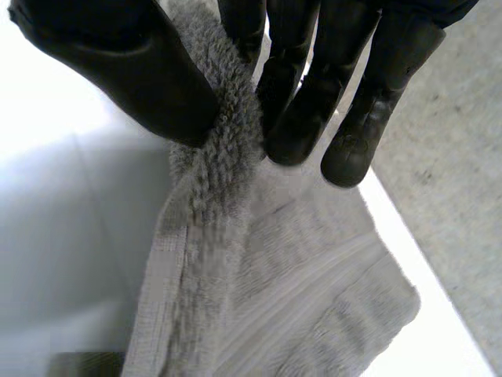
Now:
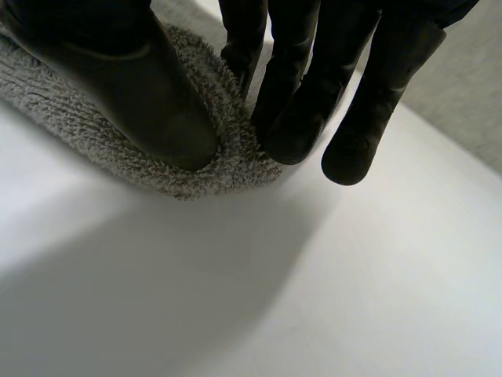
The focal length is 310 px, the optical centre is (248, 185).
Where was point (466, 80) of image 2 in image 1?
[465, 223]
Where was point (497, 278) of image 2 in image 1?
out of view
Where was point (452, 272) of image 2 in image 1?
out of view
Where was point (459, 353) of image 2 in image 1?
out of view
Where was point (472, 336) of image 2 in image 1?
out of view
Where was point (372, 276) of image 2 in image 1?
out of view
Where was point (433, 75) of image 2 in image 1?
[438, 204]
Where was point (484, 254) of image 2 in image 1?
out of view
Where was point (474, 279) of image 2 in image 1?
out of view
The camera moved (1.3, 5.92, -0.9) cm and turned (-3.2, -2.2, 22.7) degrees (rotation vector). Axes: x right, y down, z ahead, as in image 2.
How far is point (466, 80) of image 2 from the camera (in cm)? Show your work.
Match in image 1: (465, 223)
Lens distortion: small
With the camera's turn undone = (465, 223) rotated by (3.2, 2.2, -22.7) degrees = (478, 115)
Shift in y = 115 − 80 = 35 px
Pixels from centre = 115 − 185 = -70 px
Depth = (focal length × move down − pixels from centre × move ahead) / shift = (310 × 5.92 − (-70) × (-0.9)) / 35 = (1835.2 − 63) / 35 = 1772.2 / 35 = 50.6 cm
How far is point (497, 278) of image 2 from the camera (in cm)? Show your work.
Match in image 1: out of view, so can't triangulate
Depth by eye ≈ 34.2 cm
